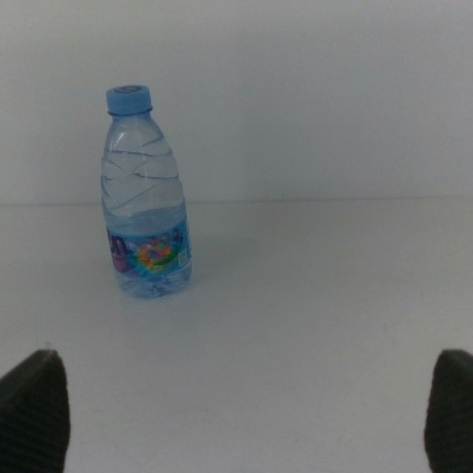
To grab the bottle @ (145, 212), do I steer left or right?
left

In the approach direction, what's the distance between the fingertips and the bottle @ (145, 212)? Roughly is fine.
329 millimeters

